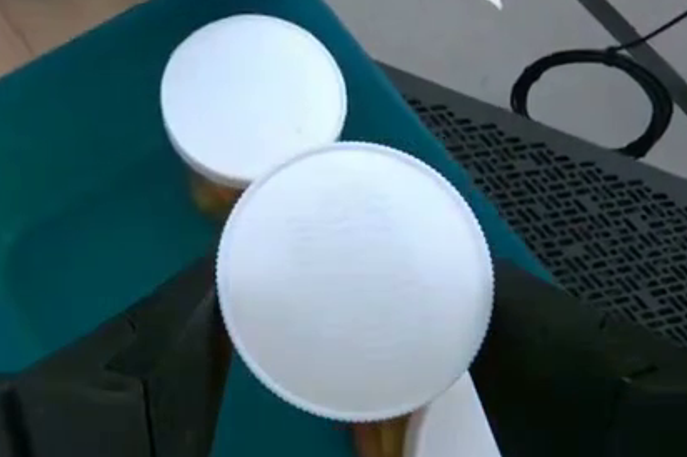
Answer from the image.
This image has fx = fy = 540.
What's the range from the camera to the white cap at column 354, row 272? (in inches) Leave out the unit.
3.4
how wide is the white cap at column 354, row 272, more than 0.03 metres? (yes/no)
yes
